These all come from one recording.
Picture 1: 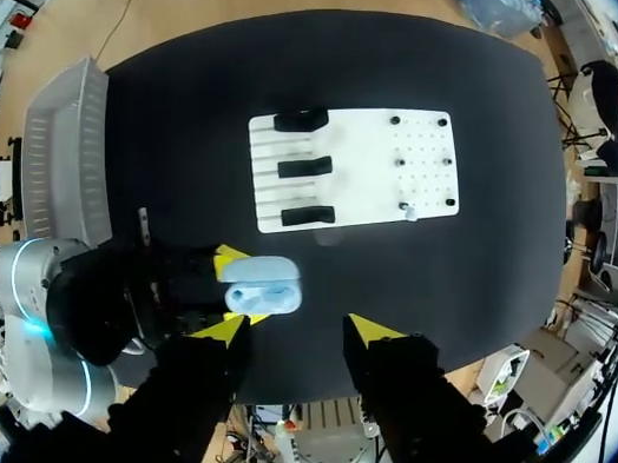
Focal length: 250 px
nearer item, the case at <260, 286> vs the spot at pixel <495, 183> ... the case at <260, 286>
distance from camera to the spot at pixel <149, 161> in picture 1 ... 31.1 centimeters
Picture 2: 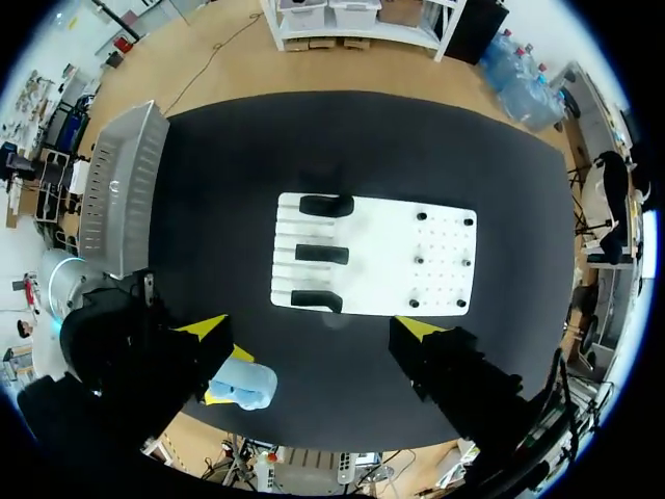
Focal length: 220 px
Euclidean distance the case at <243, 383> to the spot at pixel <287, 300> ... 19.0 centimeters
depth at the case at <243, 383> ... 10.6 centimeters
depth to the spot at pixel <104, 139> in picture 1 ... 29.8 centimeters
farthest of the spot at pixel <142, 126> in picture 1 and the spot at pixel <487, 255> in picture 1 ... the spot at pixel <487, 255> in picture 1
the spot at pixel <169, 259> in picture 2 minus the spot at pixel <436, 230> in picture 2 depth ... 4.6 centimeters
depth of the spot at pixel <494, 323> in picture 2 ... 26.7 centimeters
